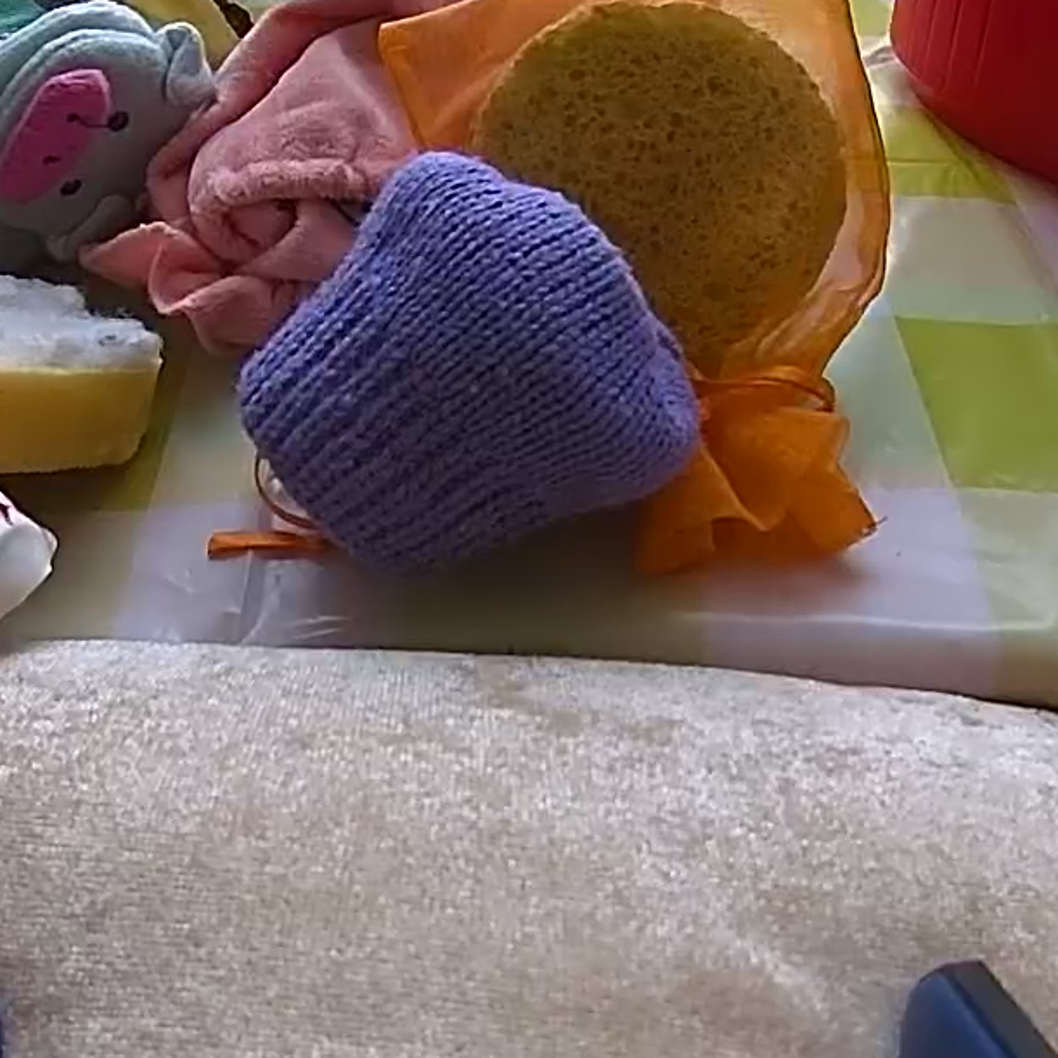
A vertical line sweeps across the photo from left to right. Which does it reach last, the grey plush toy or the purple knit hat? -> The purple knit hat
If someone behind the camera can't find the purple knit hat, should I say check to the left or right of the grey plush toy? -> Right
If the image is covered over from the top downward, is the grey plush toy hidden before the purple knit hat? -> Yes
